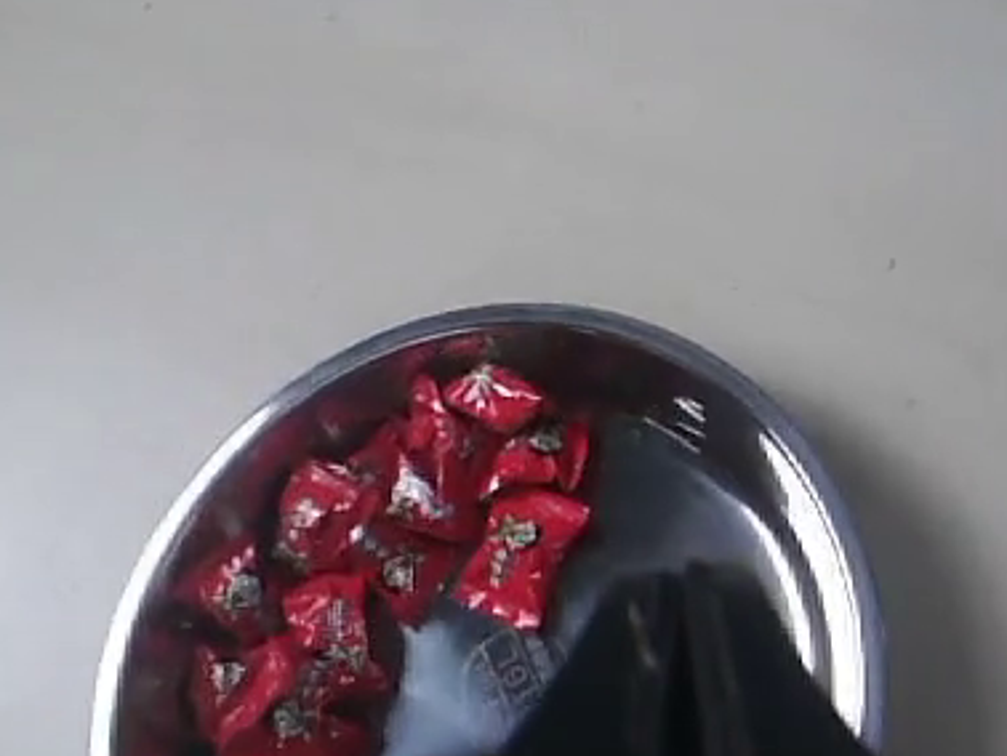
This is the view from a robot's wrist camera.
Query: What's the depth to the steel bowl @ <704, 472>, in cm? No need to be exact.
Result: 44 centimeters.
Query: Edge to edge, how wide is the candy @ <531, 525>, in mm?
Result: 25 millimeters.
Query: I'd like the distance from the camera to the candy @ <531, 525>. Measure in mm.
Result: 423 millimeters.
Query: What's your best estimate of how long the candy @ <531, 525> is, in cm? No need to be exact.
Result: 4 centimeters.
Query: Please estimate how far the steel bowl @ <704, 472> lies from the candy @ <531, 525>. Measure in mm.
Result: 60 millimeters.
